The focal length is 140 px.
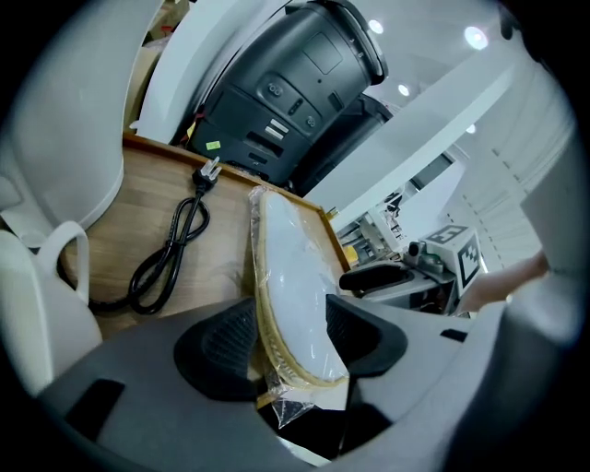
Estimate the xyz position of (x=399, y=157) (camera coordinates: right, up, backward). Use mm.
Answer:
(472, 335, -487)

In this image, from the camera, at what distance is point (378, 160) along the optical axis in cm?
55.5

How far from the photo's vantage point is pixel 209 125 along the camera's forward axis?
444 mm

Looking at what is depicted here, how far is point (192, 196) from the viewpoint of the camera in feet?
0.48

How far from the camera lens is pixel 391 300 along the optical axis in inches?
4.50

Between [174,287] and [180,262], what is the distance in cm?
2.6

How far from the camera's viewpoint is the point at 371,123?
72.2 cm

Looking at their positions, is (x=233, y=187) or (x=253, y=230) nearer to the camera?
(x=253, y=230)

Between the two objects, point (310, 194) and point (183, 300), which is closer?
point (183, 300)

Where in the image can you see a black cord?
(171, 254)

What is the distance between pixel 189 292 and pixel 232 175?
7.09 inches

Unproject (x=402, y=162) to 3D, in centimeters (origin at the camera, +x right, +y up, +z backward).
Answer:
(47.5, 30.4, -47.9)

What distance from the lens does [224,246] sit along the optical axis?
0.15 meters

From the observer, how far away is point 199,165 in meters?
0.17

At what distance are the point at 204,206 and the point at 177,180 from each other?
53 millimetres

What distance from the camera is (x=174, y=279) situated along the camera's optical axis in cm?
8.5

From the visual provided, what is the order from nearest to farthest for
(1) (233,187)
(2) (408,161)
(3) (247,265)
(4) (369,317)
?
(4) (369,317) < (3) (247,265) < (1) (233,187) < (2) (408,161)

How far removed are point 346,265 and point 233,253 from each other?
0.25 m
